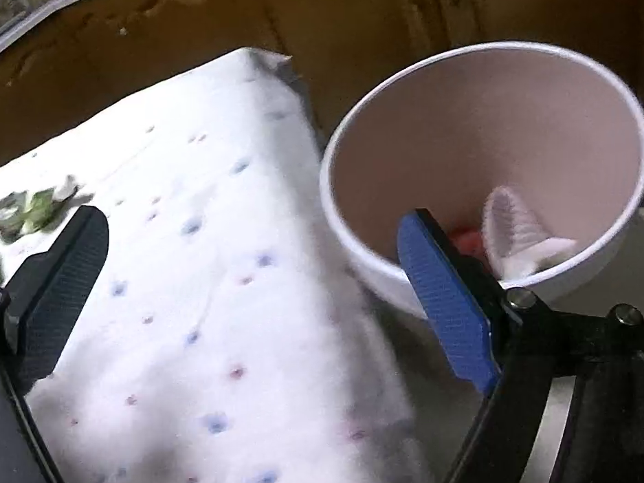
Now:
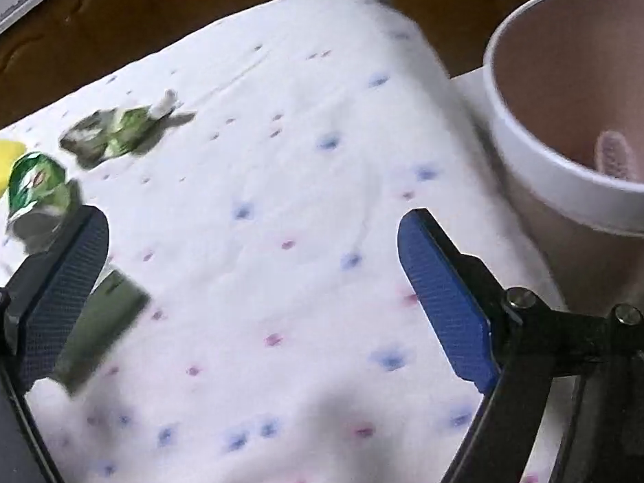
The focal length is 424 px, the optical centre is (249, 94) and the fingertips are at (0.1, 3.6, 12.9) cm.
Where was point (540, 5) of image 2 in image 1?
[417, 72]
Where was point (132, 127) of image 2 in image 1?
[40, 208]
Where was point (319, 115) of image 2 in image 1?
[189, 199]
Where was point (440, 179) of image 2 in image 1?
[275, 265]
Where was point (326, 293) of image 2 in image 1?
[177, 362]
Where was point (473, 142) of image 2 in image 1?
[320, 226]
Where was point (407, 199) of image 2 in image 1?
[244, 285]
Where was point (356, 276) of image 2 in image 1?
[195, 351]
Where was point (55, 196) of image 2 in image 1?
out of view
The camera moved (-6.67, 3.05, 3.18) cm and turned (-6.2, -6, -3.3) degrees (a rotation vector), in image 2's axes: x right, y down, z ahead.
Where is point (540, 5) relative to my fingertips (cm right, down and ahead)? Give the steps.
Same point in image 1: (417, 72)
Lens distortion: too large to triangulate
Depth by eye ~ 24.6 cm
Right of the camera ~ 20.8 cm
Down from the camera ~ -6.4 cm
Offset = (right, down, depth) - fingertips = (20.8, -6.4, 24.6) - (0.1, 3.6, 12.9) = (20.7, -10.0, 11.7) cm
Is that point where the fingertips would close? no
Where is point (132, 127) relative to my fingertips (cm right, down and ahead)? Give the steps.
Same point in image 1: (40, 208)
Lens distortion: too large to triangulate
Depth by eye ~ 36.9 cm
Right of the camera ~ -10.5 cm
Down from the camera ~ 2.9 cm
Offset = (right, down, depth) - fingertips = (-10.5, 2.9, 36.9) - (0.1, 3.6, 12.9) = (-10.6, -0.7, 24.0) cm
Is that point where the fingertips would close? no
